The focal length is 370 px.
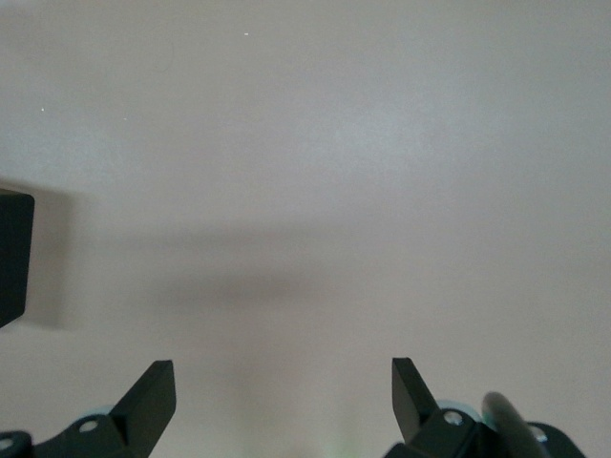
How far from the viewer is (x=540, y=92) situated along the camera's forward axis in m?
0.570

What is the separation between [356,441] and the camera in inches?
26.84

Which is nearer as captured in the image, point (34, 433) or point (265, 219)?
point (265, 219)

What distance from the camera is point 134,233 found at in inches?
25.10

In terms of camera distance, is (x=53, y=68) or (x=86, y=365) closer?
(x=53, y=68)

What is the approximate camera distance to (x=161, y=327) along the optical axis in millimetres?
664

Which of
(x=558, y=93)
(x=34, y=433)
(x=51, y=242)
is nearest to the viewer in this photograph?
(x=558, y=93)

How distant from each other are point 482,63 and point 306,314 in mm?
495

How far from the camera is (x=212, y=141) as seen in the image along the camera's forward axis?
1.988 feet

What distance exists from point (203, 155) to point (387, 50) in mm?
336

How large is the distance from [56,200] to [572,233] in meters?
0.873

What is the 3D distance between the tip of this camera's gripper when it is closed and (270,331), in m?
0.508

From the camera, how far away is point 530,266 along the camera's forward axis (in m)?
0.614

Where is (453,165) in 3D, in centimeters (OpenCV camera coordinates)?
(23.5, -10.5, 59.4)

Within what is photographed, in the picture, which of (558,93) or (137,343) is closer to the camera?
(558,93)

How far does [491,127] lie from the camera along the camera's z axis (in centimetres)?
58.2

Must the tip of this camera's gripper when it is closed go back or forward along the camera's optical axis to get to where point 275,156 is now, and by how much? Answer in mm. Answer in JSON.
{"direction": "forward", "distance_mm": 441}

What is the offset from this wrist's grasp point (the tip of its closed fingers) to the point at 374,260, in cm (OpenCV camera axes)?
(12.3, -1.0, 46.1)

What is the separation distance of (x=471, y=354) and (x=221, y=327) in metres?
0.443

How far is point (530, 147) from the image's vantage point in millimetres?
584

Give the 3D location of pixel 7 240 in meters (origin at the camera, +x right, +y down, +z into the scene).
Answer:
(-0.479, 0.017, 0.582)

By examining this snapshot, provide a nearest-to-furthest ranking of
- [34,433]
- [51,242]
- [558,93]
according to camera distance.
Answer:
[558,93] < [51,242] < [34,433]

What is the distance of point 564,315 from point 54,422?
0.956 metres

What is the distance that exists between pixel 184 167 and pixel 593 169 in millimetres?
662

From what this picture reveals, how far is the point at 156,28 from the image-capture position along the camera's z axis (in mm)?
582

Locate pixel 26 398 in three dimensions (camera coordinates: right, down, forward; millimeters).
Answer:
(-538, 321, 699)

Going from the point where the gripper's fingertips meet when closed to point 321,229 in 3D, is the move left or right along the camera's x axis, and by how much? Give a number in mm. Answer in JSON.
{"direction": "right", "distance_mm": 33}
